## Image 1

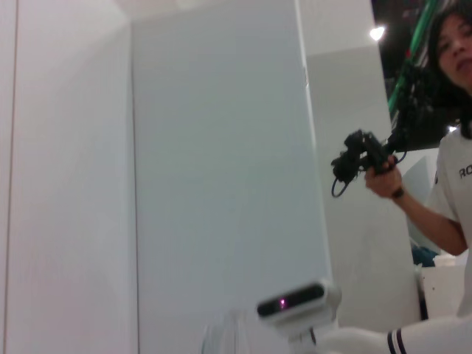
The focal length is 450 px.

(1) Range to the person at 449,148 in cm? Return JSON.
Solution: {"result_cm": 107.2}
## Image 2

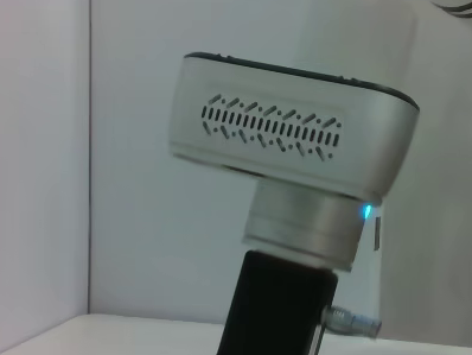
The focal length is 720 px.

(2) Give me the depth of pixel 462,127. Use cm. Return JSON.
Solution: {"result_cm": 182.6}
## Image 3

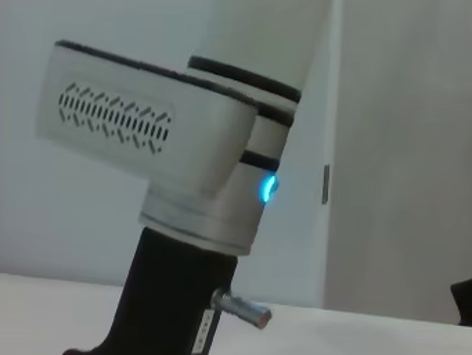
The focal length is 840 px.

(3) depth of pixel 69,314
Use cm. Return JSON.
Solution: {"result_cm": 83.9}
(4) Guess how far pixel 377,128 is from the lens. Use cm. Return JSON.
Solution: {"result_cm": 184.2}
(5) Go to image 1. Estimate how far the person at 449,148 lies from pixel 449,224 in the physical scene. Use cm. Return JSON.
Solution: {"result_cm": 17.9}
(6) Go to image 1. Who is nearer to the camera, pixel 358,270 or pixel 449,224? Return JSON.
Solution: {"result": "pixel 449,224"}
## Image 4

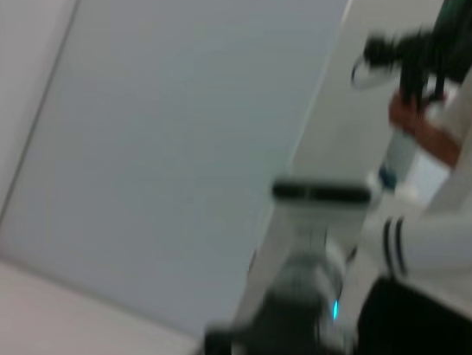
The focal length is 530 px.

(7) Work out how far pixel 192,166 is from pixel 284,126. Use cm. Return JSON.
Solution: {"result_cm": 15.3}
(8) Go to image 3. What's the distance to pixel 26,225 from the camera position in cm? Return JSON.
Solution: {"result_cm": 95.9}
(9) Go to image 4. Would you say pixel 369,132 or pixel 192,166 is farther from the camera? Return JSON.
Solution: {"result": "pixel 369,132"}
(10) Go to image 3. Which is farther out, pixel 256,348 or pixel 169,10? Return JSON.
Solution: {"result": "pixel 169,10"}
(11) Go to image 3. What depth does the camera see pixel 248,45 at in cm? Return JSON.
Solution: {"result_cm": 38.6}
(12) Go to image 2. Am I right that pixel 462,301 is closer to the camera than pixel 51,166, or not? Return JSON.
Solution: {"result": false}
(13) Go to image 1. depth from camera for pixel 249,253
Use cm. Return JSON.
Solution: {"result_cm": 89.2}
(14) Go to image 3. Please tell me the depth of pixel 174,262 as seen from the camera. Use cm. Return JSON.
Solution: {"result_cm": 38.2}
